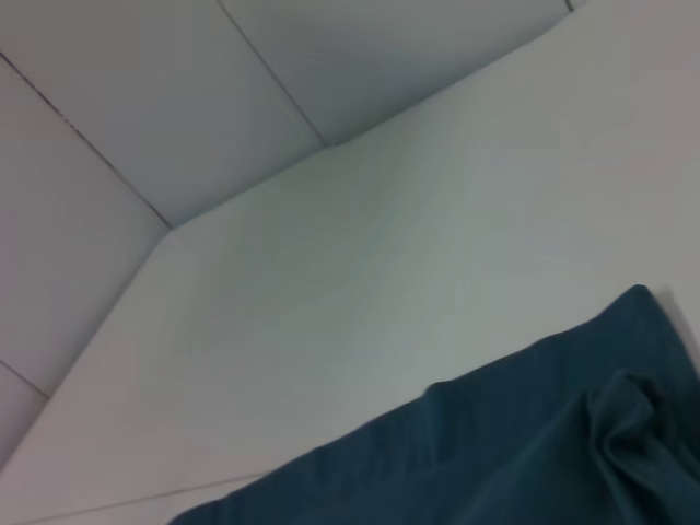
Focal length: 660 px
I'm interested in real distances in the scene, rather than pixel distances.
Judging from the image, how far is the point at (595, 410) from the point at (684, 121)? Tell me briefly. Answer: Roughly 10.8 inches in a straight line.
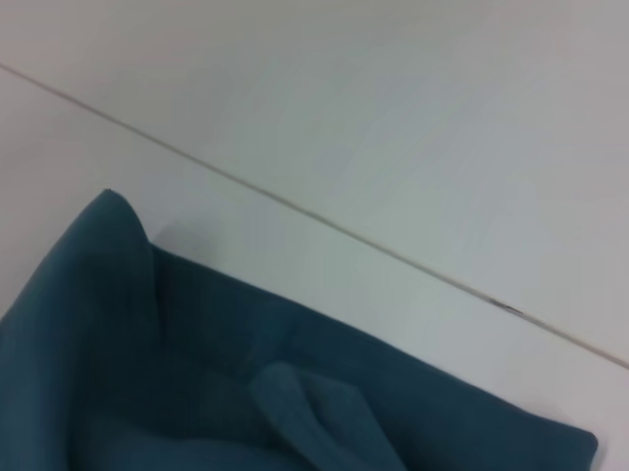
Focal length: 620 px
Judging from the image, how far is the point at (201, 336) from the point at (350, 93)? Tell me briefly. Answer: Roughly 7.9 inches in a straight line.
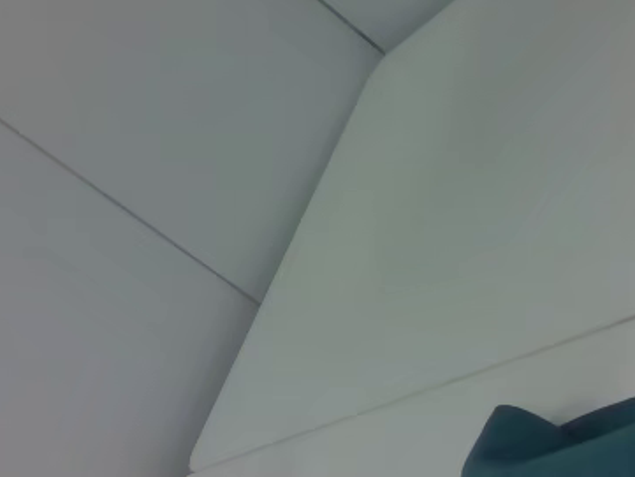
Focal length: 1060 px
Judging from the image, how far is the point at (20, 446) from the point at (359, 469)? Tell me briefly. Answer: Roughly 16.2 inches in a straight line.
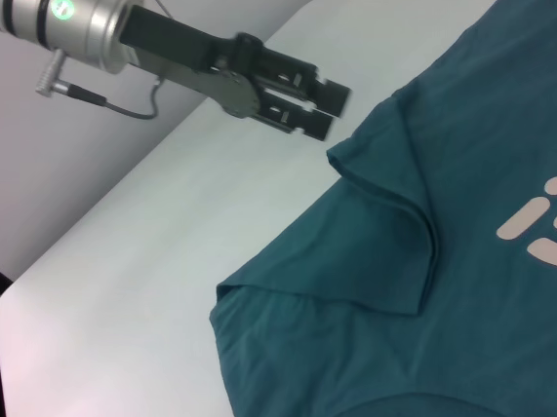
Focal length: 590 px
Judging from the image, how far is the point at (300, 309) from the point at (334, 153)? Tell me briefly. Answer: Roughly 5.9 inches in a straight line.
